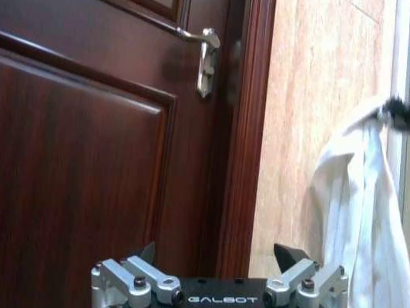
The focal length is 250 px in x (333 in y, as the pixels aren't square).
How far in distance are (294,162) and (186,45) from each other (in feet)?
1.227

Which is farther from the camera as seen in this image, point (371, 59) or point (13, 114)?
point (371, 59)

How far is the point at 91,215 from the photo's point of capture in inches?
22.73

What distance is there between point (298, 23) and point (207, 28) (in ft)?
0.831

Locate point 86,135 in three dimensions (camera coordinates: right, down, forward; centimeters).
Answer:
(-27.6, -3.2, 58.4)

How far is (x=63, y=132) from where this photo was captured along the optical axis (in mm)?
566

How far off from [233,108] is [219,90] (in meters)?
0.086

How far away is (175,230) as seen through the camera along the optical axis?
0.646 meters

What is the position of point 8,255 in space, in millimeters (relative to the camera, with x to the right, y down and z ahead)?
(-415, 162, 515)

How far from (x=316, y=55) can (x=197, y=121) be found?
1.216 feet

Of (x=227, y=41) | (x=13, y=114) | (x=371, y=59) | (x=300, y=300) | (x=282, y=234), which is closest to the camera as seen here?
(x=300, y=300)

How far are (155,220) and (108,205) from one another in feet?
0.384

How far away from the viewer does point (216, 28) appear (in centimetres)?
72.1

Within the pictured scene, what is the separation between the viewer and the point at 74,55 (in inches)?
22.94

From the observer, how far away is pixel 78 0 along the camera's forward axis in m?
0.594

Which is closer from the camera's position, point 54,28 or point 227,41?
point 54,28

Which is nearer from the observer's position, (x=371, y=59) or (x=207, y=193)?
(x=207, y=193)

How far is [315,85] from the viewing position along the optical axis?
71.4cm

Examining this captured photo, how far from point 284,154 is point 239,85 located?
18.2cm

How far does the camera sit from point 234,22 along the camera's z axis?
0.693 metres

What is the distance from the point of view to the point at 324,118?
719 mm

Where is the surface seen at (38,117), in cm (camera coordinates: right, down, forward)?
(-36.8, -6.0, 55.0)

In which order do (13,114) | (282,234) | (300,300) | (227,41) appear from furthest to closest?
(227,41) → (282,234) → (13,114) → (300,300)
